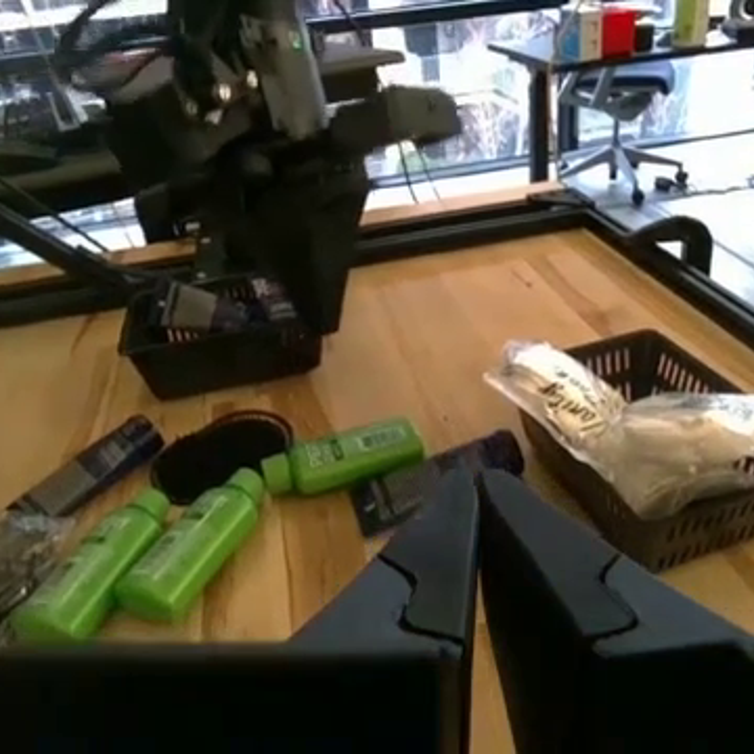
Looking at the gripper camera image, is the green bottle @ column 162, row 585 wider than 0.6 inches? (Y/N)
Answer: Y
Say right or left: which way should the green bottle move to be centred horizontally in this photo?
Answer: right
